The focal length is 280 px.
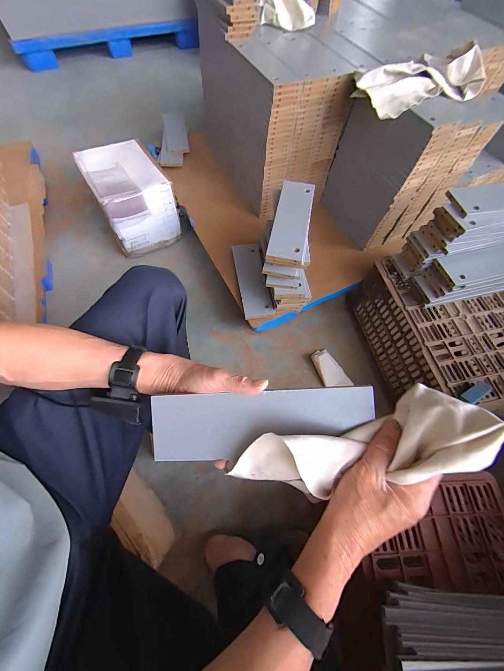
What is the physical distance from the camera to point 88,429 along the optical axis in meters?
0.403

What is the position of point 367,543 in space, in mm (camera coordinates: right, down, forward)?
(108, 195, 257)

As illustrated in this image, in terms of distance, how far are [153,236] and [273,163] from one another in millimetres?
471

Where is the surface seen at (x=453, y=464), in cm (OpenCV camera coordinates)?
(17.3, 11.0, 23.6)

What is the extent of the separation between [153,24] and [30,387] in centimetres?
213.2

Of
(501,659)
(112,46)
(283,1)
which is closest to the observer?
(501,659)

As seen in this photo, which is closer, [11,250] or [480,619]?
[480,619]

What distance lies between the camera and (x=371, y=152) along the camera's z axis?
2.768 ft

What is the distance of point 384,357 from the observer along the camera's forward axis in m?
0.823

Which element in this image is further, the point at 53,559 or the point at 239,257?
the point at 239,257

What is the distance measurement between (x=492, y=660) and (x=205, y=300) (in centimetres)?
89.8

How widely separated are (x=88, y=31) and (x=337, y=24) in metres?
1.420

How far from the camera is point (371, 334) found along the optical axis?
2.828 ft

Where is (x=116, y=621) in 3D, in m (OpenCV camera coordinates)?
(-0.160, 0.337, 0.324)

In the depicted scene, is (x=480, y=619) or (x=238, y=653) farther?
(x=480, y=619)

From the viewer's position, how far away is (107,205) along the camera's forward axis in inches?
31.97

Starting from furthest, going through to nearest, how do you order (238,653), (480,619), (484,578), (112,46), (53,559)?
(112,46)
(484,578)
(480,619)
(53,559)
(238,653)

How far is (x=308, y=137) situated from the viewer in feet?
2.532

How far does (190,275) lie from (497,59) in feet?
3.702

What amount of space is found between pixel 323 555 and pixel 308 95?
35.80 inches

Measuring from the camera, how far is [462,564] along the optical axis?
0.473 meters

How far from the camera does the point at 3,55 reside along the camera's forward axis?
5.082 ft

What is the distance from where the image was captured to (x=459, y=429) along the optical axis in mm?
242
